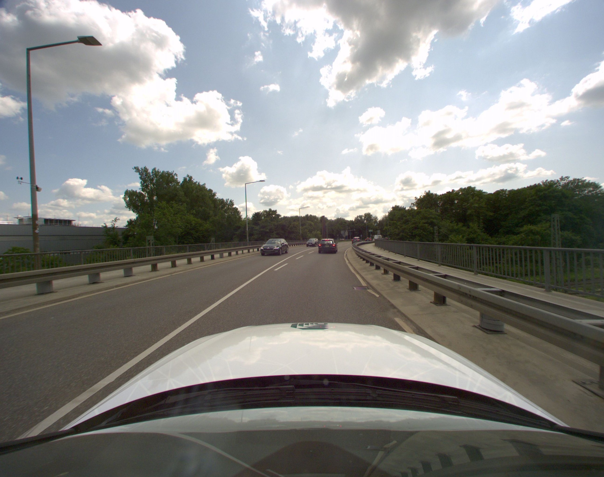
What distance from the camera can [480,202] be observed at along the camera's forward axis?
64.8m

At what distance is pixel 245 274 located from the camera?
31.4ft

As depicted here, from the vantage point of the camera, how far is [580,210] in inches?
2262

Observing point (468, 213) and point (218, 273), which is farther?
point (468, 213)

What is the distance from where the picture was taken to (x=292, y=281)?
8050 mm

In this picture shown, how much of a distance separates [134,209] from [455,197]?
3967 inches

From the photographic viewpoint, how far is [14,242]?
70.3m

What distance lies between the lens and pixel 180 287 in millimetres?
6995

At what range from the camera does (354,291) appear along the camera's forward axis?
647 cm

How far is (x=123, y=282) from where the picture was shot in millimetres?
7621

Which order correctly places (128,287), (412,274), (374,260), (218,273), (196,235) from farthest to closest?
(196,235), (218,273), (374,260), (128,287), (412,274)

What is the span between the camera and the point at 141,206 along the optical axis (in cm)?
6890

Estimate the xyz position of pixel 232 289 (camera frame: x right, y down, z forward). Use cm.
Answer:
(-218, 154, 668)

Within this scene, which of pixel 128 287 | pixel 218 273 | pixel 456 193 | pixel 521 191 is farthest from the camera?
pixel 456 193

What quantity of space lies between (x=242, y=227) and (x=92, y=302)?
2093 inches

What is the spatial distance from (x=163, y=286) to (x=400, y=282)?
300 inches

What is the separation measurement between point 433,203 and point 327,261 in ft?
247

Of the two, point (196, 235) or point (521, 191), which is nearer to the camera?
point (196, 235)

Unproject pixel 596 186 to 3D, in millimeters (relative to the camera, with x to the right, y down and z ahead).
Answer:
(79869, -13803, 62148)

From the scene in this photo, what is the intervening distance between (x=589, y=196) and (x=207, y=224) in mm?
106653

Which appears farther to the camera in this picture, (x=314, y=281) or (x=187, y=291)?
(x=314, y=281)

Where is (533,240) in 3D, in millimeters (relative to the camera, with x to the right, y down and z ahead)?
(46926, 787, 46581)

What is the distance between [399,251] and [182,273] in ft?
43.8
